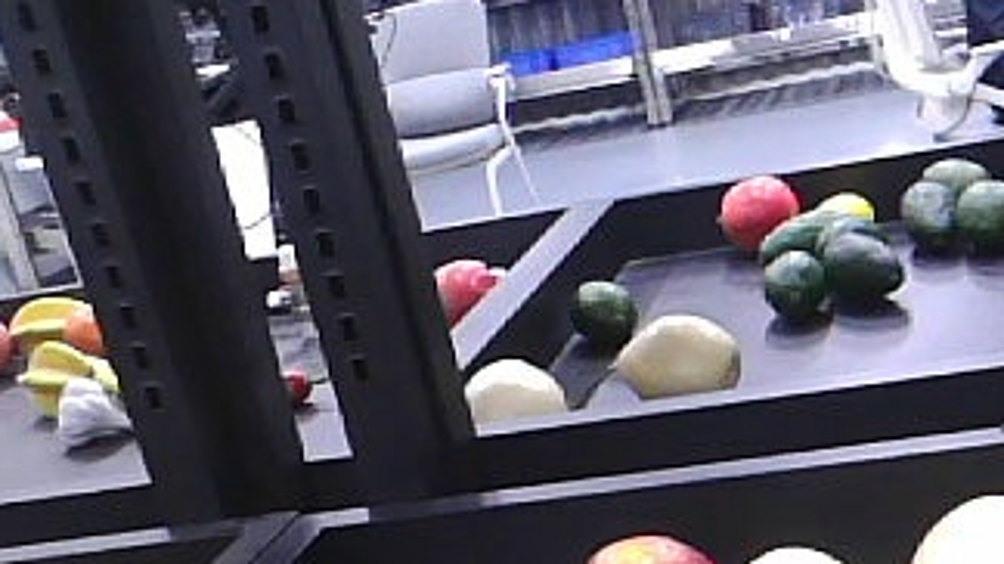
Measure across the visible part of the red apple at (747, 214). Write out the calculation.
Actual size ≈ 7.8 cm
Endpoints: (725, 236), (782, 183)
Size in the image = sqrt((782 - 725)^2 + (236 - 183)^2) = 78 px
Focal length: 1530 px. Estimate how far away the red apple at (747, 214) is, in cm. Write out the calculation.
Distance = focal length * actual size / size in the image = 1530 * 7.8 / 78 = 153.0 cm
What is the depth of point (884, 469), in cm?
80.9
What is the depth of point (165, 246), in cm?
89.3
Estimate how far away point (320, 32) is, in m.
0.831
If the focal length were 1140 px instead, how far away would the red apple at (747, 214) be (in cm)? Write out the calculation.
Distance = focal length * actual size / size in the image = 1140 * 7.8 / 78 = 114.0 cm
